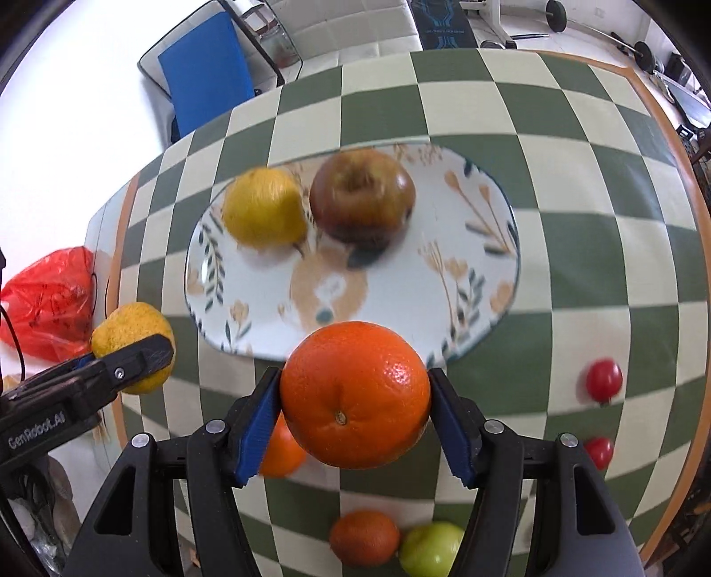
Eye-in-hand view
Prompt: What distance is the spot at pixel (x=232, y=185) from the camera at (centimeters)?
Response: 17.2 centimeters.

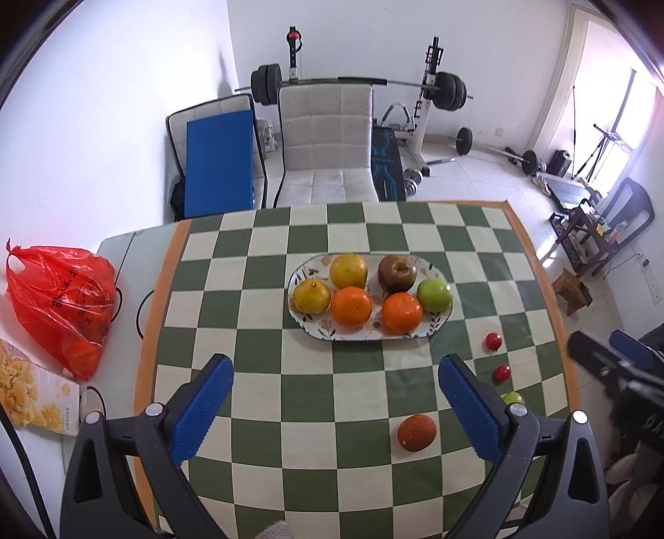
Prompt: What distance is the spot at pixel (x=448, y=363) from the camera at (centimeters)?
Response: 9.9 centimeters.

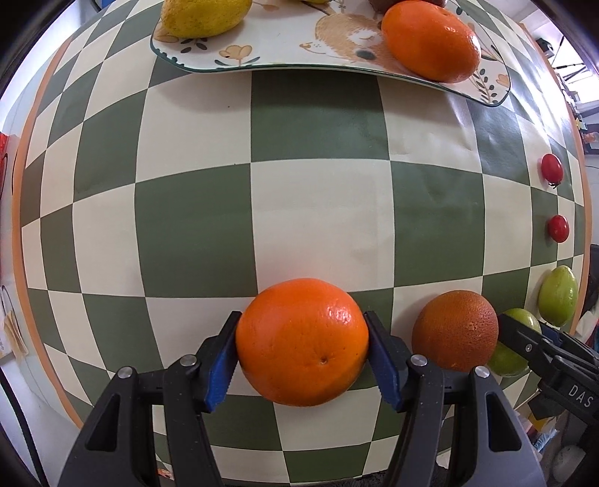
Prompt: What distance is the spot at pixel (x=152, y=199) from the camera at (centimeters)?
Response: 11.6 centimeters.

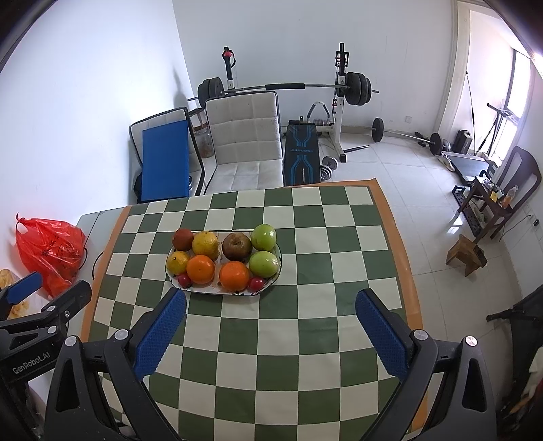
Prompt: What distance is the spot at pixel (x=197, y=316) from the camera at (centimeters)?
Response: 40.5 centimeters.

